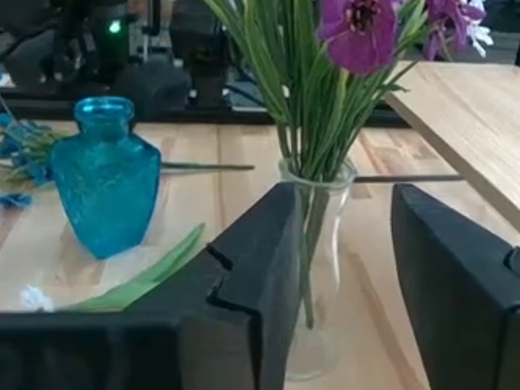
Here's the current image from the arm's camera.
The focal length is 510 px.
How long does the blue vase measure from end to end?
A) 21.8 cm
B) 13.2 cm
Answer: B) 13.2 cm
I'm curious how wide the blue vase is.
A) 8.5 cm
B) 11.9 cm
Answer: A) 8.5 cm
